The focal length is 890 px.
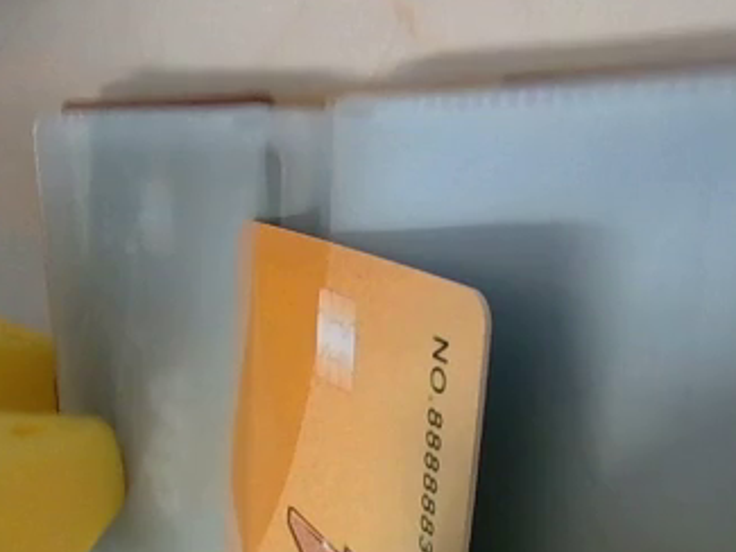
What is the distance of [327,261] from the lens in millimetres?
104

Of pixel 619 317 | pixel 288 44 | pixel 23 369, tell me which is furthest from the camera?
pixel 23 369

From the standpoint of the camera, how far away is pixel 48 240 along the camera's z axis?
160 millimetres

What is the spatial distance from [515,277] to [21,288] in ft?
0.475

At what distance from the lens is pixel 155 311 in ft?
0.456

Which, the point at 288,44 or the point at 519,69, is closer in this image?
the point at 519,69

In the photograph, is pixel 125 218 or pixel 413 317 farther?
pixel 125 218

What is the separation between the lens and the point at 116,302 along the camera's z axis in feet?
0.480

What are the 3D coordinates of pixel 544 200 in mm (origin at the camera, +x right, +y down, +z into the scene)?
(18, -8, 90)

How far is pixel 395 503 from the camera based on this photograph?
95 millimetres

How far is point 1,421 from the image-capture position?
137 millimetres

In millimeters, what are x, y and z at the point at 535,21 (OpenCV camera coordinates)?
(19, -28, 100)

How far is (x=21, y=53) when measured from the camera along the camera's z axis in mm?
204

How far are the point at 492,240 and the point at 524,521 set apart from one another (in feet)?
0.101

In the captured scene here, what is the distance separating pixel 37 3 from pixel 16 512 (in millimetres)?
117

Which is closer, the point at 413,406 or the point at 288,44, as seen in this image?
the point at 413,406

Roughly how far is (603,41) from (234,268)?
2.24 inches

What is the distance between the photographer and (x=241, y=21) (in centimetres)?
14.2

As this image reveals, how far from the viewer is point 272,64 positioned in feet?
0.447

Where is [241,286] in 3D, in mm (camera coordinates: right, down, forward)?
(-17, 2, 121)

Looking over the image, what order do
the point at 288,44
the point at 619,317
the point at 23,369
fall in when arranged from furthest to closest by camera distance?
the point at 23,369 > the point at 288,44 > the point at 619,317
